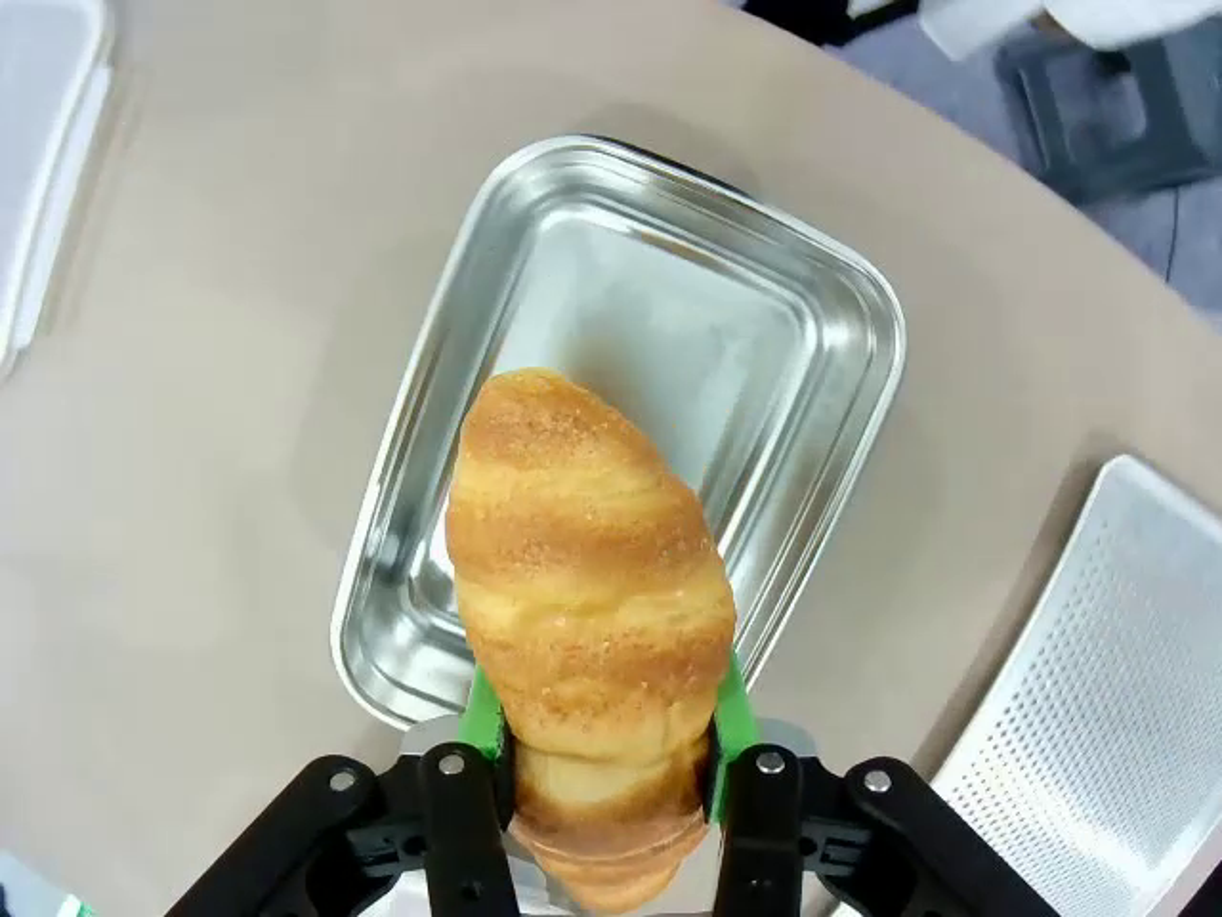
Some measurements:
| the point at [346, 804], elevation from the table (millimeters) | 164 |
